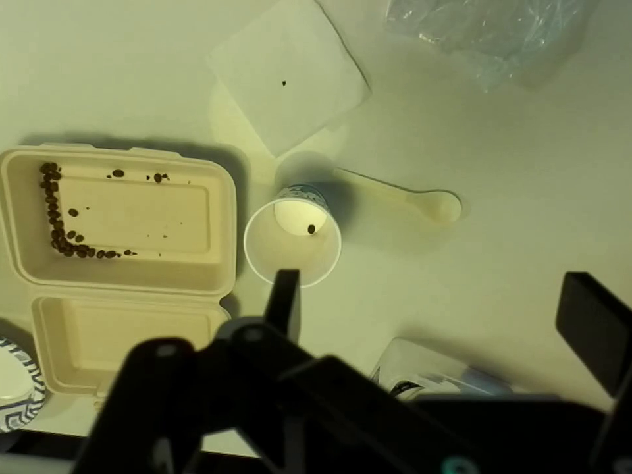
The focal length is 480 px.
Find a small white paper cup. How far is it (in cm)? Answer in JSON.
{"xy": [274, 246], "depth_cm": 49.0}
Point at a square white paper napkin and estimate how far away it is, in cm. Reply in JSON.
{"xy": [295, 81], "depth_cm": 49.0}
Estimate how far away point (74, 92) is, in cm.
49.6
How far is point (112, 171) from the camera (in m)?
0.521
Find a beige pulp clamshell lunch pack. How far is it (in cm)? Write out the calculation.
Pixel: (130, 287)
Opposite edges: (21, 276), (235, 276)
Size in pixels = 235 - 21 = 214 px
Real size ≈ 23.0 cm
Distance from the camera = focal length · real size / size in pixels = 480 · 23.0 / 214 = 51.6 cm
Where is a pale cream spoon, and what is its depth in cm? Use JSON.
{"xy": [407, 193], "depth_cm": 53.0}
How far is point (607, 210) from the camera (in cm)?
53.9
